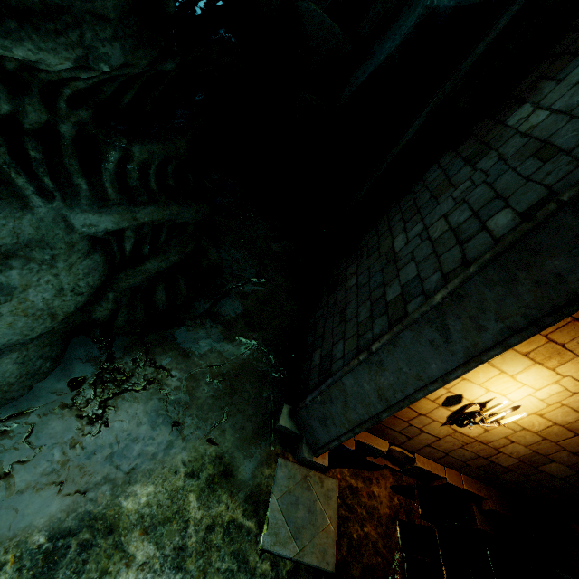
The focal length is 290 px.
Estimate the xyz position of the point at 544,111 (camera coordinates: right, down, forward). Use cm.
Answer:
(338, -236, 384)

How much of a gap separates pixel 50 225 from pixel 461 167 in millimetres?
5851

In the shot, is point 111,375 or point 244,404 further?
point 244,404

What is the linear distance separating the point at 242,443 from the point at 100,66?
462 cm

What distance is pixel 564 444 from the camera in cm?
439

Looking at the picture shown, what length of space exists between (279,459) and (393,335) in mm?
2708

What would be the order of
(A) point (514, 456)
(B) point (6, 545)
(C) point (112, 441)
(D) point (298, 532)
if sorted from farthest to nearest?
(A) point (514, 456)
(D) point (298, 532)
(C) point (112, 441)
(B) point (6, 545)

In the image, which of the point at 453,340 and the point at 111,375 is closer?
the point at 453,340

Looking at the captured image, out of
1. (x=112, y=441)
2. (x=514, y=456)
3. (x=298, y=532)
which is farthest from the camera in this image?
(x=514, y=456)

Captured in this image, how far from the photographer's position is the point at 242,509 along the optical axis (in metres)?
3.86

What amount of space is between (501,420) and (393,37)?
27.4 feet

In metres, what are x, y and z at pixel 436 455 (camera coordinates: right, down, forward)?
(2.59, 2.92, 5.10)

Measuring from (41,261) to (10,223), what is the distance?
0.47m

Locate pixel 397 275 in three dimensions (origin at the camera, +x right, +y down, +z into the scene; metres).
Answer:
(1.77, -0.23, 4.73)

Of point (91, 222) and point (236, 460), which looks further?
point (236, 460)

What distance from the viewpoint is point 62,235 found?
3166 millimetres

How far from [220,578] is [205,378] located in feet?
7.98

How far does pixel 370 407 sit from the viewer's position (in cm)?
382

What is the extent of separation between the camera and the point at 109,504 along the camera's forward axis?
10.9ft

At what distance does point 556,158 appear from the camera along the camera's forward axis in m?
3.24

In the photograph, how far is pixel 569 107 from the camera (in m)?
3.48

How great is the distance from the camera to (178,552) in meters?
3.33

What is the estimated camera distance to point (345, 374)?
4.04 m
